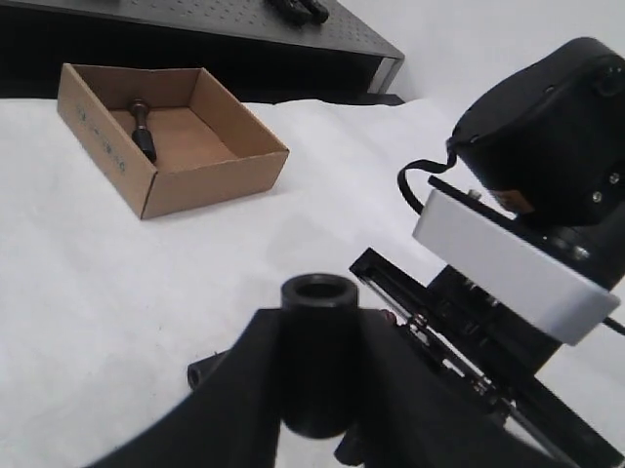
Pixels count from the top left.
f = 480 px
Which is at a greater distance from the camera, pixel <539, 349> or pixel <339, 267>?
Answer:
pixel <339, 267>
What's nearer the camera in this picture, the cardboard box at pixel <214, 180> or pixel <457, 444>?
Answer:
pixel <457, 444>
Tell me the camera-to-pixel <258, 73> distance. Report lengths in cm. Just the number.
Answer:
68.6
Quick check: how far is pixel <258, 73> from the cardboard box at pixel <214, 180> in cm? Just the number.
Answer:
32.4
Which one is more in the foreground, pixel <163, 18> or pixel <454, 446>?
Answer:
pixel <454, 446>
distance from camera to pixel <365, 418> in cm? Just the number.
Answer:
9.8
